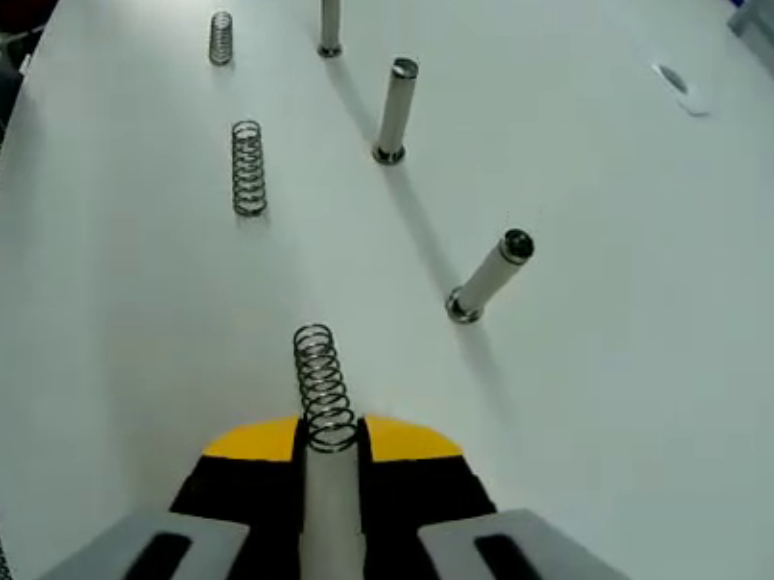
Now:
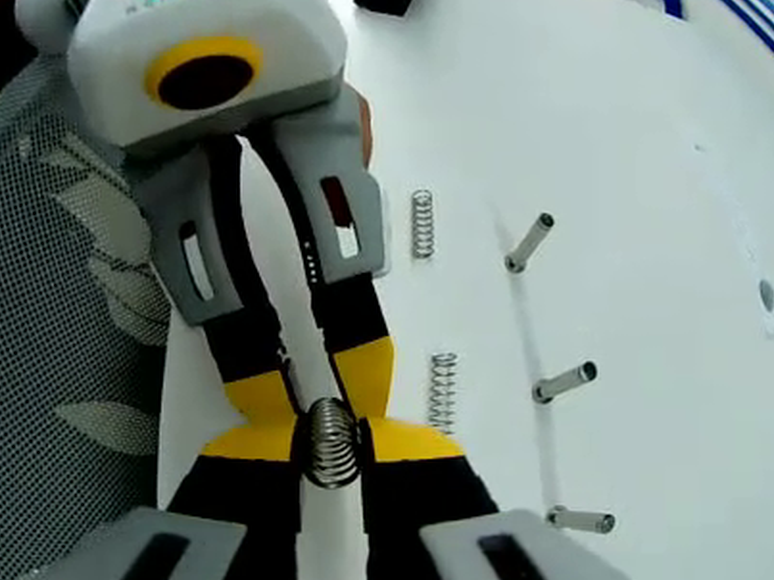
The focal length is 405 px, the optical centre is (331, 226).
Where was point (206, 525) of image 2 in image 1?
on the gripper
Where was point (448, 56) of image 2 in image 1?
out of view
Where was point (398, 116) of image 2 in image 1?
out of view
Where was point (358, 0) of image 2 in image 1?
out of view
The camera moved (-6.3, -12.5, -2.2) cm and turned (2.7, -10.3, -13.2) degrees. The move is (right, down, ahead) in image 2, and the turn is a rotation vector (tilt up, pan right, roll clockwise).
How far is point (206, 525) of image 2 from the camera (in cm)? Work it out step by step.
In image 1: it moves with the camera, so can't triangulate
Depth by eye ≈ 5.0 cm
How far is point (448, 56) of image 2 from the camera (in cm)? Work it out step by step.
In image 1: out of view, so can't triangulate
Depth by eye ≈ 42.0 cm
